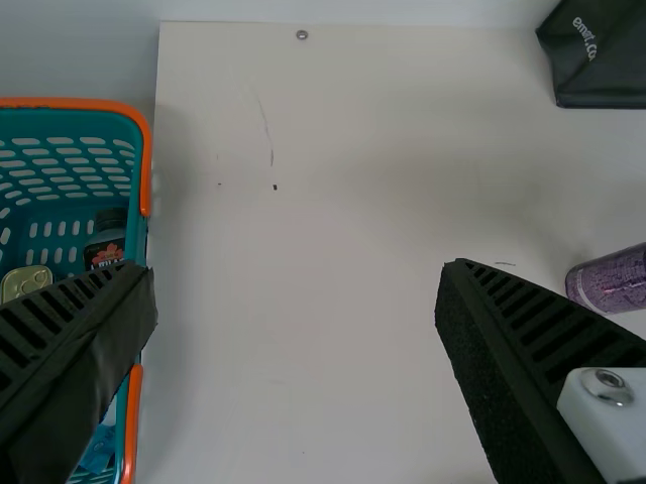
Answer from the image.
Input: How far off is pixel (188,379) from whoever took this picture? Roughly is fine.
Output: 35 centimetres
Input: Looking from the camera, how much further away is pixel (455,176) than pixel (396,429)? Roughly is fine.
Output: 9 centimetres
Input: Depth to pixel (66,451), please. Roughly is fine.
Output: 7 centimetres
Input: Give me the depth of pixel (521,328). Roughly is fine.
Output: 8 centimetres
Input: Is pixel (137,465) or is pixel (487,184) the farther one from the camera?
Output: Pixel (487,184)
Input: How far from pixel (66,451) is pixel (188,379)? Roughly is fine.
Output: 30 centimetres
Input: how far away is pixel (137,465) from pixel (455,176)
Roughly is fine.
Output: 42 centimetres
